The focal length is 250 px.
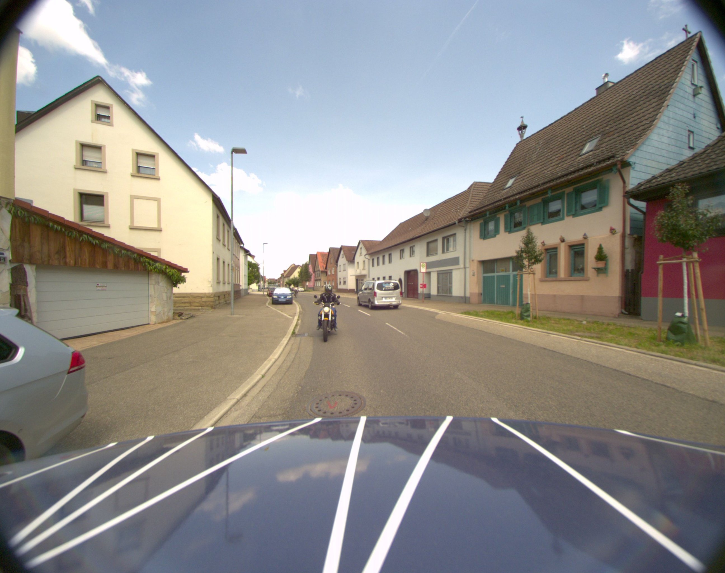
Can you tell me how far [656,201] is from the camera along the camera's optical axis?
27.9ft

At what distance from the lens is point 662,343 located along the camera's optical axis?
19.9 ft

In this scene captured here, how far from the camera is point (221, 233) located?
1852 cm

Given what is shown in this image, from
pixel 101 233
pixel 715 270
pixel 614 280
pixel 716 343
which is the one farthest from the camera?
pixel 101 233

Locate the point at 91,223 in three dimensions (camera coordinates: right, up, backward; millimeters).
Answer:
(-14390, 3485, -13439)

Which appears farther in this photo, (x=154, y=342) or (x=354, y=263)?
(x=354, y=263)

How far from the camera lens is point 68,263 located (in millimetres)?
6641

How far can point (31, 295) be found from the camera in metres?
6.03

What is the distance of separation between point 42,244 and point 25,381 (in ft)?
22.6

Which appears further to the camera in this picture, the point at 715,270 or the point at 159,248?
the point at 159,248

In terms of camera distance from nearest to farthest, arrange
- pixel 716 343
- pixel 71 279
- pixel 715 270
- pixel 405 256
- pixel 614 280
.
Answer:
pixel 716 343
pixel 71 279
pixel 715 270
pixel 614 280
pixel 405 256

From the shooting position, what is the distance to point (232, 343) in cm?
751

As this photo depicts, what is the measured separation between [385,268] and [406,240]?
733 centimetres

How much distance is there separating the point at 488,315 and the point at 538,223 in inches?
216

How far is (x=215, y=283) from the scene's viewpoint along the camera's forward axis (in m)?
16.3

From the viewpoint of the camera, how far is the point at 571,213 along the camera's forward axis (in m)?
11.4

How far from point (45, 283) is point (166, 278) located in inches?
135

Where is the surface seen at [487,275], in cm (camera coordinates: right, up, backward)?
(817, 91, -1686)

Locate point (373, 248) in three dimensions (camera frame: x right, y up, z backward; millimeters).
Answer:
(1582, 6516, -40223)

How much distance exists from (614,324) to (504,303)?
260 inches

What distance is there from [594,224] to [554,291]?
10.5 feet

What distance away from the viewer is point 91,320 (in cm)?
750

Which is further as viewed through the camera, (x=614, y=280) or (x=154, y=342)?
(x=614, y=280)
